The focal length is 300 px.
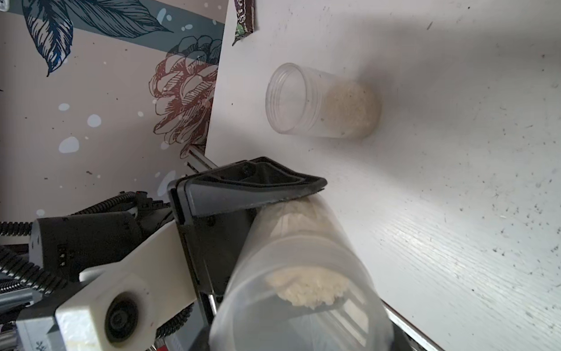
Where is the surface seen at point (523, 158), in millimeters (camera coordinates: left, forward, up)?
(-209, 244, 14)

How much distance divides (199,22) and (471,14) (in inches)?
21.57

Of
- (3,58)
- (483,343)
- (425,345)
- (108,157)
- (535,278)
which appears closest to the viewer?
(535,278)

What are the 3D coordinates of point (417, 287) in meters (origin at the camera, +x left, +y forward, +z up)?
(-0.150, 0.320, -0.113)

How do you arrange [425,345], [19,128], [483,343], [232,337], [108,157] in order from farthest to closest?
1. [108,157]
2. [19,128]
3. [425,345]
4. [483,343]
5. [232,337]

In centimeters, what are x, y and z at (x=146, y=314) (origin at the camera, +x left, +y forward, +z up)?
(6.4, 15.2, -6.3)

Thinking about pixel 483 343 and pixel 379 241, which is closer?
pixel 483 343

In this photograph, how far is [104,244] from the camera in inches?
8.93

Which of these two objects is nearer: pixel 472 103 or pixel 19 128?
pixel 472 103

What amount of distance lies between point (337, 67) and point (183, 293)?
12.45 inches

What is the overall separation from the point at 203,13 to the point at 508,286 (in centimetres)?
68.5

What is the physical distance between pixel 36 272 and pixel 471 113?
1.133 feet

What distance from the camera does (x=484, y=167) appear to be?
26.7cm

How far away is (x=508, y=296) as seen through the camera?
25.6cm

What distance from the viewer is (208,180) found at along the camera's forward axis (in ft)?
0.612

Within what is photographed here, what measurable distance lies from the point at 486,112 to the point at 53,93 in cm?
66.4

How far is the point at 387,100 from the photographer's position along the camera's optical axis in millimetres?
340

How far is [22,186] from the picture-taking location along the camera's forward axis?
0.583 meters

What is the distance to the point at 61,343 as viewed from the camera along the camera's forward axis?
0.135 metres

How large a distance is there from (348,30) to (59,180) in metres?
0.595

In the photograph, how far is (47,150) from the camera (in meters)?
0.584

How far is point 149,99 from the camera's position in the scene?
655 mm

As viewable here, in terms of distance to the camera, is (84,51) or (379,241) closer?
(379,241)
